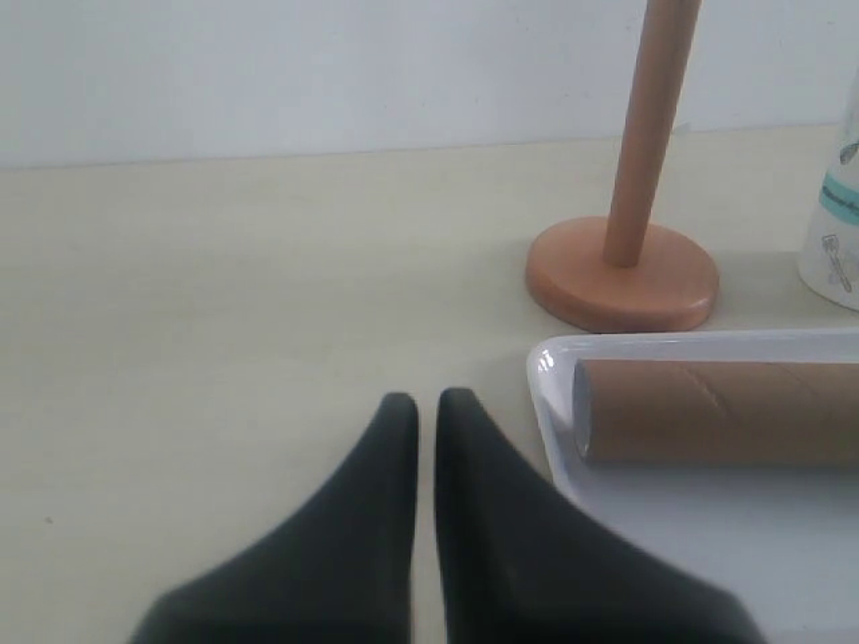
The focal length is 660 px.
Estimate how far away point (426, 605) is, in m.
0.278
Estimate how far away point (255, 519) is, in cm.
31.2
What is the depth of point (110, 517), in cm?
31.5
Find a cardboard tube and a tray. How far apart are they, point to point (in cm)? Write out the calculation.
Cardboard tube: pixel (654, 412), depth ≈ 30.7 cm
Tray: pixel (771, 535), depth ≈ 30.1 cm
Difference in the image plane ≈ 7.4 cm
Depth difference = 30.7 − 30.1 = 0.6 cm
Straight-line distance = √(difference in the image plane² + depth difference²) = √(7.4² + 0.6²) = 7.4 cm
